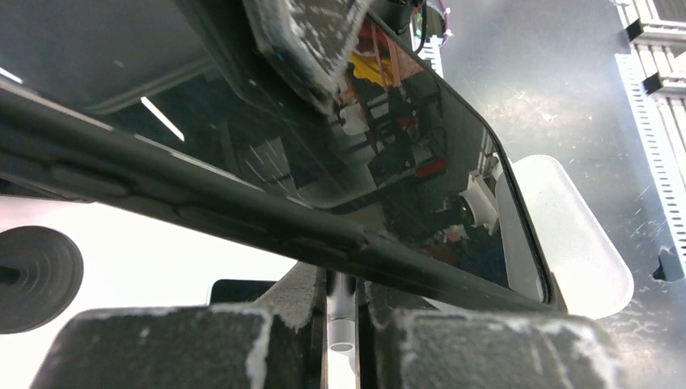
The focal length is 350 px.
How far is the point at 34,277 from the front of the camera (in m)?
0.367

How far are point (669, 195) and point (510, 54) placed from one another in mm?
334

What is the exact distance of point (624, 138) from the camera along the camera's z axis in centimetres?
56.6

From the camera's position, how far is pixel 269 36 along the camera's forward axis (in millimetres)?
50

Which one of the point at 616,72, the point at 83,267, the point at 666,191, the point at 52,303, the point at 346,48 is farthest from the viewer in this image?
the point at 616,72

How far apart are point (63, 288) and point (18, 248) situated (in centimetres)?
6.6

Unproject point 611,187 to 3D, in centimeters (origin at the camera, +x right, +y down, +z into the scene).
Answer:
(40.5, -1.3, 53.3)

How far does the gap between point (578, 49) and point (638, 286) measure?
1.326 ft

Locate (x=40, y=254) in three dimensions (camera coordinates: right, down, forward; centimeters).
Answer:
(-33.4, 6.4, 37.5)

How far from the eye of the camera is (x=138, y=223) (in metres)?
0.414

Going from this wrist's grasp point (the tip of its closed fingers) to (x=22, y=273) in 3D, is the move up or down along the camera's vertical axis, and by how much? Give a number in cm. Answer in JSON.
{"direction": "down", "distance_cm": 6.3}

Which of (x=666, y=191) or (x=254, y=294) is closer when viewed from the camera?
(x=254, y=294)

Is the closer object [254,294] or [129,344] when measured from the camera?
[129,344]

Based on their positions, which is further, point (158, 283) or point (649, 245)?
point (649, 245)

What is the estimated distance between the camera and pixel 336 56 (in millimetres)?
58

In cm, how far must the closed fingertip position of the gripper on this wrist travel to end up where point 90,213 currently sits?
40.0

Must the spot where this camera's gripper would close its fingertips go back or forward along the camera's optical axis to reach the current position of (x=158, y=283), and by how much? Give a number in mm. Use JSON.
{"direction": "forward", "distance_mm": 250}

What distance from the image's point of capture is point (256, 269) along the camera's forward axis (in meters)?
0.420

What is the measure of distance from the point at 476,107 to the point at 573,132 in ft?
0.543

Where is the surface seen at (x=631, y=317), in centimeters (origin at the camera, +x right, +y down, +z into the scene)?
(38.8, 16.6, 47.4)

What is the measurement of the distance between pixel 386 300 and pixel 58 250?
447 millimetres

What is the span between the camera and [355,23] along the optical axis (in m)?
0.065

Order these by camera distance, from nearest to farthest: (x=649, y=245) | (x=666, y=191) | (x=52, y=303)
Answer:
(x=52, y=303), (x=649, y=245), (x=666, y=191)

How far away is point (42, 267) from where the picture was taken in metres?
0.372

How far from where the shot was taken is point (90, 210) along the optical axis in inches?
16.17

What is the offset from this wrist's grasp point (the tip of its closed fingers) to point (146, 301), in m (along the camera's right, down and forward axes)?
(-0.226, 0.100, 0.243)

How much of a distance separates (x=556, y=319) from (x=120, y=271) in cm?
46.6
